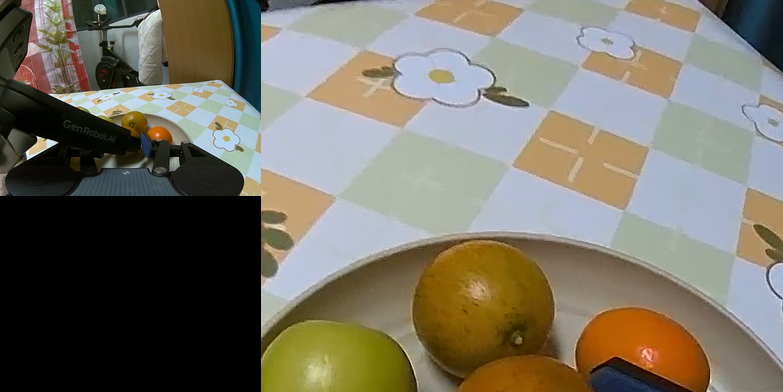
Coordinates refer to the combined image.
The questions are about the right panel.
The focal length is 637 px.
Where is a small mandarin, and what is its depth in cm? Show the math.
Location: (640, 345)
Edge pixels: (579, 334), (706, 355)
Apparent span = sqrt((706 - 579)**2 + (355 - 334)**2) = 129 px
True span ~ 4.0 cm
Depth = focal length * true span / apparent span = 637 * 4.0 / 129 = 19.8 cm
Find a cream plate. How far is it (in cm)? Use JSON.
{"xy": [739, 355], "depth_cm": 21.0}
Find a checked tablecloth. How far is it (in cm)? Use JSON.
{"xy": [403, 175], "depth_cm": 26.7}
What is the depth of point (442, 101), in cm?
30.7
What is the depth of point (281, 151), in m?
0.26
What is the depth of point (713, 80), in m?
0.38
